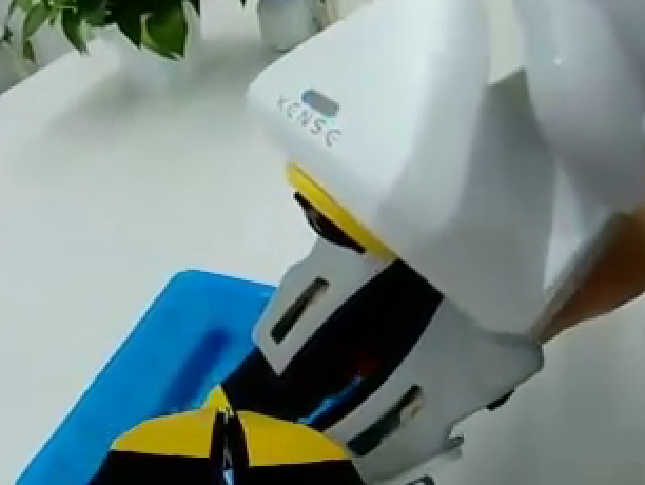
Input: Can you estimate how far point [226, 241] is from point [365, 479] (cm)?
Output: Approximately 26.1 cm.
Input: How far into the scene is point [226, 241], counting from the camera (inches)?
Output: 13.8 in.
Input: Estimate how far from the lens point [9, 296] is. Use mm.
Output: Maybe 320 mm.
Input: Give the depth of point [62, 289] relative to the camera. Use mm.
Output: That's 323 mm.
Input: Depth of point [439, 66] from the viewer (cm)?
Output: 6.4 cm from the camera.
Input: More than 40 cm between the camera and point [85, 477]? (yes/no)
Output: no
